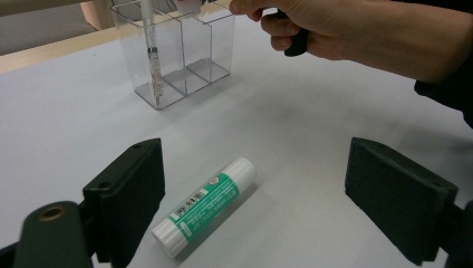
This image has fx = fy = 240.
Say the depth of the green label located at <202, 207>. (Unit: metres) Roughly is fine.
0.18 metres
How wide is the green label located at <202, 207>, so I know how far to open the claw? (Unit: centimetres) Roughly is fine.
2 centimetres
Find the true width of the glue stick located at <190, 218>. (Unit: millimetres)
25 millimetres
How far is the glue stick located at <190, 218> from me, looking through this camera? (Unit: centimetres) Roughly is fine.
18 centimetres
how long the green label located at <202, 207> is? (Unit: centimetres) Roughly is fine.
5 centimetres
